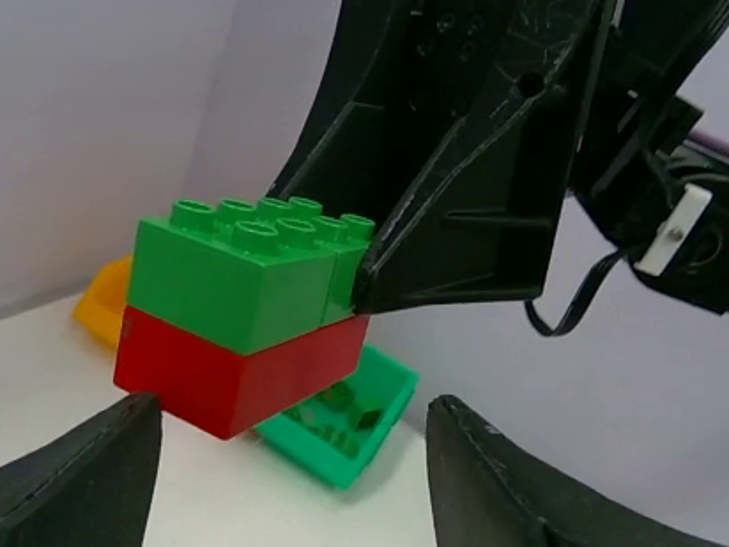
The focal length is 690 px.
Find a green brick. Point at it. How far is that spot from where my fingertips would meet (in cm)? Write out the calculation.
Where the fingertips would meet: pixel (288, 408), depth ~ 14.9 cm
Green brick: pixel (239, 273), depth ~ 13.3 cm
Ahead = object depth - fingertip depth = 13.3 - 14.9 = -1.6 cm
Right of the fingertips ~ -0.9 cm
Down from the fingertips ~ -2.8 cm
Total distance = sqrt(ahead**2 + right**2 + down**2) = sqrt((-1.6)**2 + (-0.9)**2 + (-2.8)**2) = 3.3 cm
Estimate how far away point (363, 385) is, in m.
0.835
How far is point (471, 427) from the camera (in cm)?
12.0
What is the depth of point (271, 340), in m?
0.142
